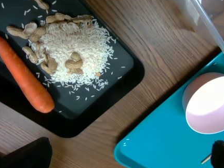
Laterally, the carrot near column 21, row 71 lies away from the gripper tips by 16.2 cm left.
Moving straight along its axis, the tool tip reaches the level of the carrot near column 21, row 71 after 15.8 cm.
